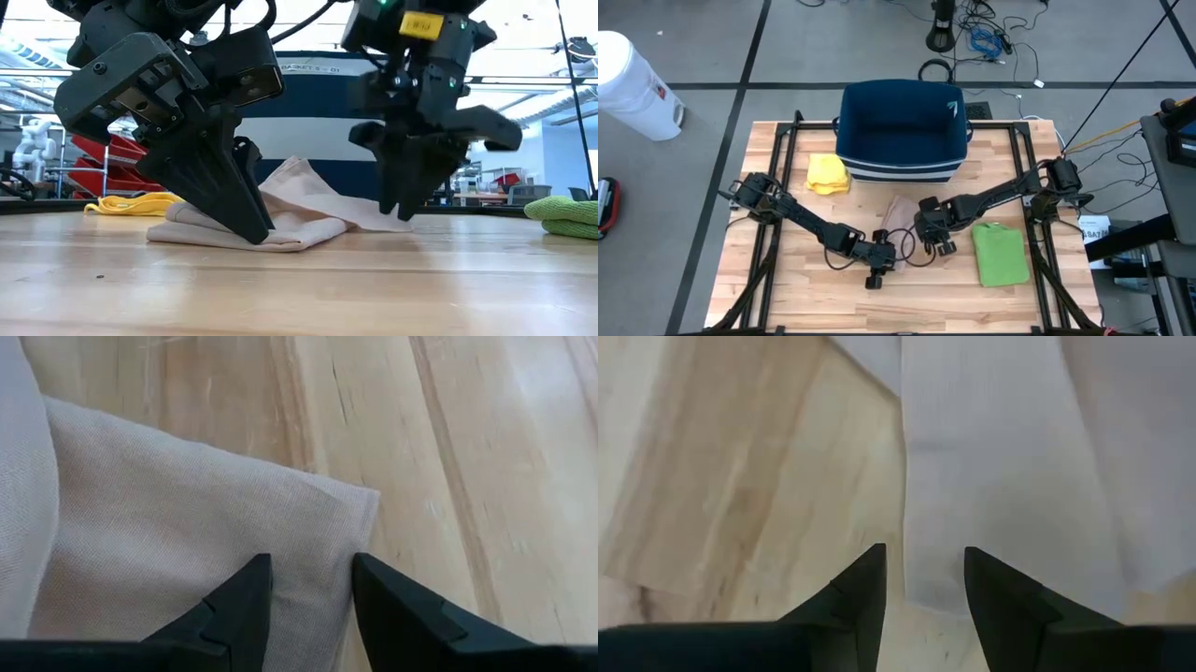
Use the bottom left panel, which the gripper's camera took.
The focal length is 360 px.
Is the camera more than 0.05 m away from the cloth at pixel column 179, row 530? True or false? True.
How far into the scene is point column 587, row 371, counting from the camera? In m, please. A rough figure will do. 0.15 m.
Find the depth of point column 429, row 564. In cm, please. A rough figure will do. 12 cm.
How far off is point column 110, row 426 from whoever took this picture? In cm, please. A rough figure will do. 12 cm.
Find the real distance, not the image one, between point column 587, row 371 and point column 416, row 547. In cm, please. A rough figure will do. 11 cm.
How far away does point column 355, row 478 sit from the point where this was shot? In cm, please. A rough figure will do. 12 cm.
